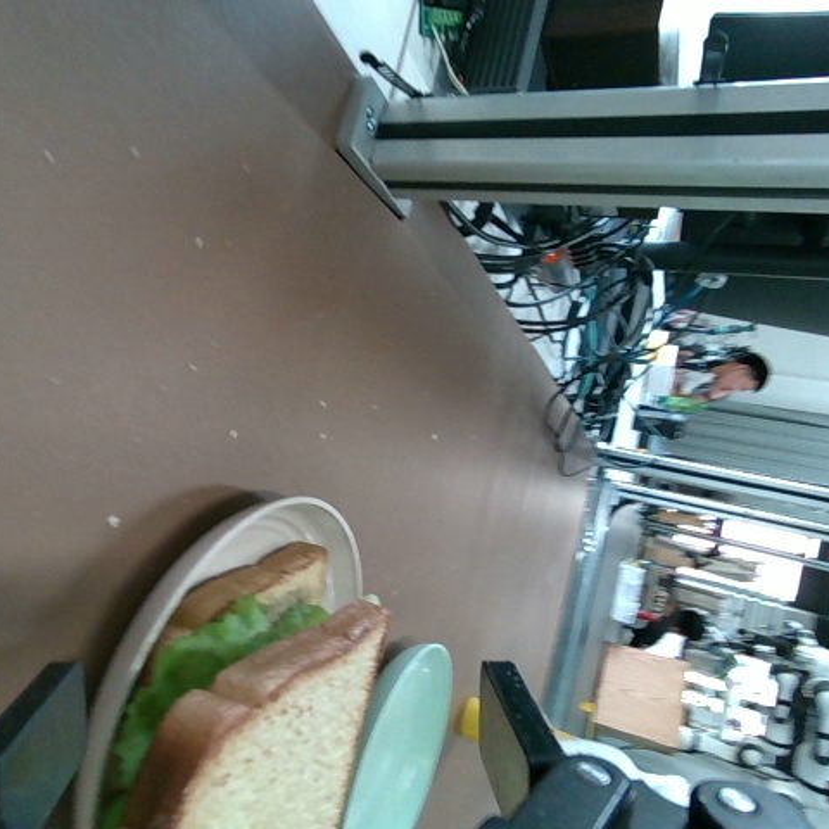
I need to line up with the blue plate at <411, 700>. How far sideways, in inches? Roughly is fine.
About 3 in to the right, I think.
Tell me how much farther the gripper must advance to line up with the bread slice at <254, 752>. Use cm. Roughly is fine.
Approximately 6 cm.
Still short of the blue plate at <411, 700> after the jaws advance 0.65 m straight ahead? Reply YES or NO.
NO
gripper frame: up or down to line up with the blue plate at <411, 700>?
To aim directly at the blue plate at <411, 700>, the end effector must shift, in its own frame, down.
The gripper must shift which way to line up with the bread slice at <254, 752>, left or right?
The bread slice at <254, 752>? left.
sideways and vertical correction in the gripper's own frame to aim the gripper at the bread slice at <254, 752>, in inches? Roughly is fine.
Go 1 in to the left and 2 in down.
